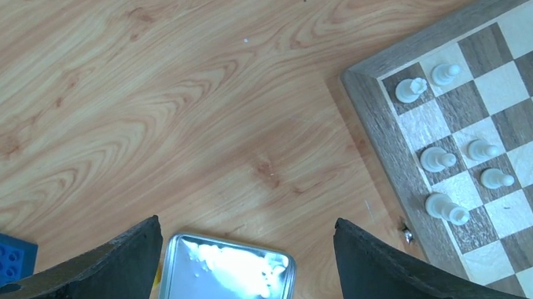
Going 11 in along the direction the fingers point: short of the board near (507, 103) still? no
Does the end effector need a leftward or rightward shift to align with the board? The side of the gripper that the board is on is the right.
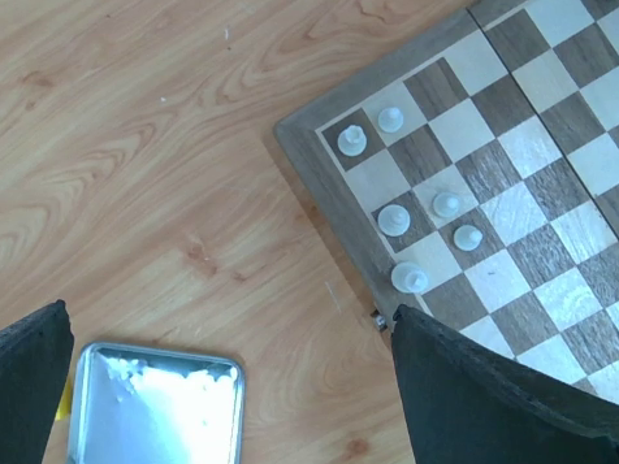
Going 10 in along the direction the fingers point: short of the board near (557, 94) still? no
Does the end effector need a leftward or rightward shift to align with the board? The side of the gripper that the board is on is the right.
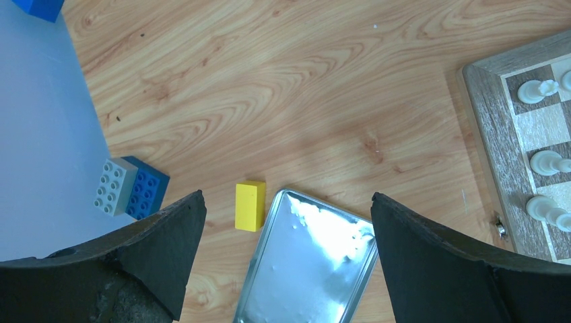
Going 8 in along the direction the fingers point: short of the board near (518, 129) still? no
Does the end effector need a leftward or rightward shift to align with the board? The side of the gripper that the board is on is the right.
